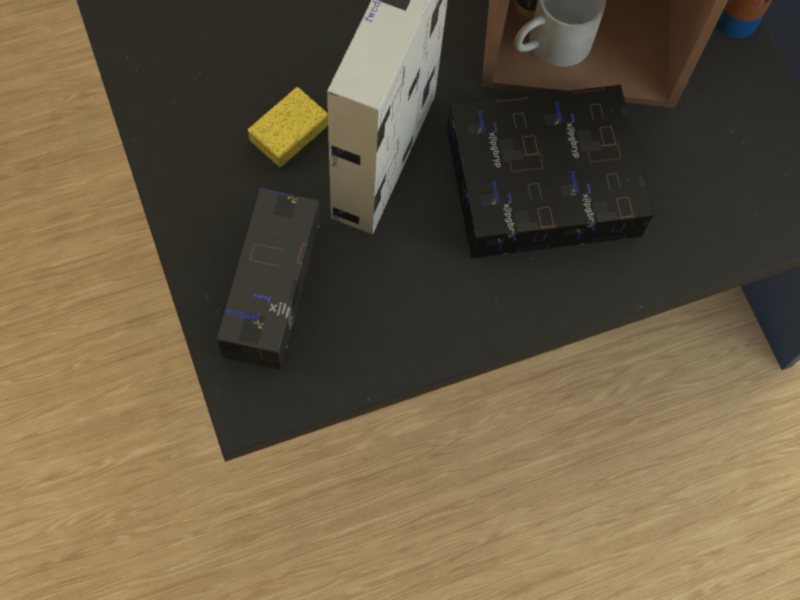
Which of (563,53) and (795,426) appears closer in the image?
(563,53)

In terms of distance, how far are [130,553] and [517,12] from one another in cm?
104.2

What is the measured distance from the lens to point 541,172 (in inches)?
57.66

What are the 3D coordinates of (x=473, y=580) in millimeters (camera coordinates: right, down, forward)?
(118, 451, 1978)

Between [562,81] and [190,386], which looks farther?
[190,386]

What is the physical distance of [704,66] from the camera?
1.60m

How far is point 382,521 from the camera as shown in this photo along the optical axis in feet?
6.58

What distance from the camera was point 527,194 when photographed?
4.769 feet

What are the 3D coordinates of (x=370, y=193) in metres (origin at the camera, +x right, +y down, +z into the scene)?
(-0.033, -0.121, 1.394)

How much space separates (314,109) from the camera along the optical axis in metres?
1.52

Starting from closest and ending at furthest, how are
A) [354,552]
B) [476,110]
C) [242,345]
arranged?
[242,345] → [476,110] → [354,552]

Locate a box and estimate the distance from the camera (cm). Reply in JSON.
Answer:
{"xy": [381, 104], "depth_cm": 121.8}

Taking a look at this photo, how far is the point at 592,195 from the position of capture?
4.778 feet

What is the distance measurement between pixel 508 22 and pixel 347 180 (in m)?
0.37

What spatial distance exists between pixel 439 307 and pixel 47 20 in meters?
1.23

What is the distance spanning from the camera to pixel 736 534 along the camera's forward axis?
2022 millimetres

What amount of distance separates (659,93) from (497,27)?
0.25m

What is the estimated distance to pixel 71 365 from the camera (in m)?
2.08
